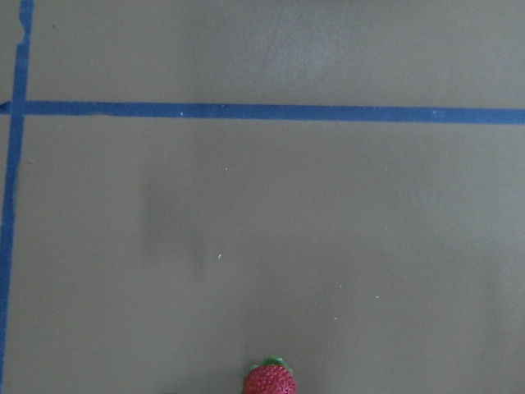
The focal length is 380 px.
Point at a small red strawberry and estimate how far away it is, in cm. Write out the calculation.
Position in the image: (272, 377)
Opposite edges: (248, 375), (292, 375)
Apparent span = 292 - 248 = 44 px
Actual span ~ 2.6 cm
Depth = focal length * actual span / apparent span = 380 * 2.6 / 44 = 22.5 cm
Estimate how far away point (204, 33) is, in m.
0.25
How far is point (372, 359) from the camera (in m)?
0.24
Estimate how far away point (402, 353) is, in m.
0.24
